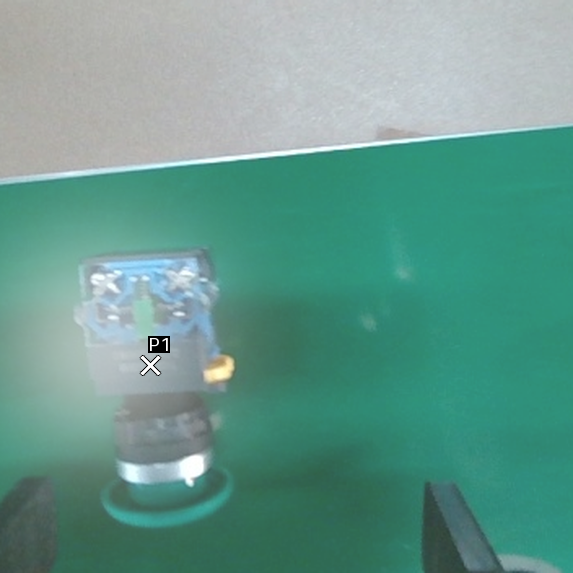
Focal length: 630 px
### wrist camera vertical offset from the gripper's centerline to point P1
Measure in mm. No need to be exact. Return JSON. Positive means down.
{"down_mm": -30}

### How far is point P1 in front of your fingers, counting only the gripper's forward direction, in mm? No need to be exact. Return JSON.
{"estimate_mm": 22}

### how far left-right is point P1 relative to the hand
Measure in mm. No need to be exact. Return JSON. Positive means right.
{"right_mm": -28}

